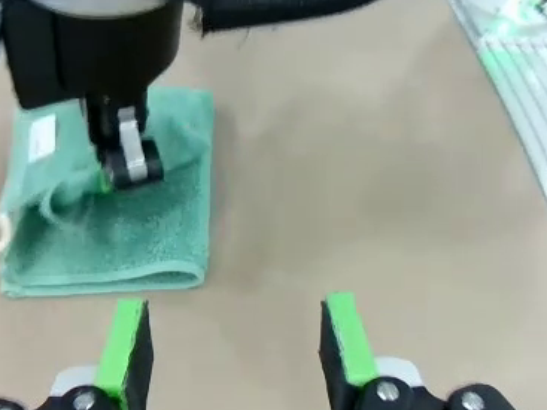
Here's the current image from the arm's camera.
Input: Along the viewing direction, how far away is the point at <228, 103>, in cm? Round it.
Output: 49 cm or so.
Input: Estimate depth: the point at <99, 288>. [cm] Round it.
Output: Roughly 38 cm from the viewpoint.
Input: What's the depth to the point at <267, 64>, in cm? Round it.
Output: Depth: 53 cm.
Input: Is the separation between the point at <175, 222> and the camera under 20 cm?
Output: no
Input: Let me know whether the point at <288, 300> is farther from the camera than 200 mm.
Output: yes
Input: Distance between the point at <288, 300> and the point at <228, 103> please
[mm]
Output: The distance is about 202 mm.
